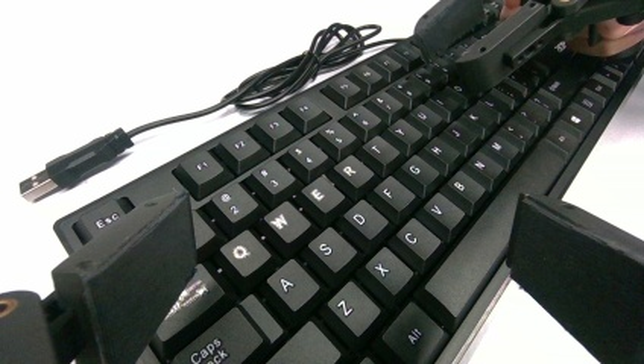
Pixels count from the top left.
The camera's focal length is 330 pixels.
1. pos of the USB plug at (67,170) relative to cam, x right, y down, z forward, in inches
[-4.3, -0.2, 5.5]
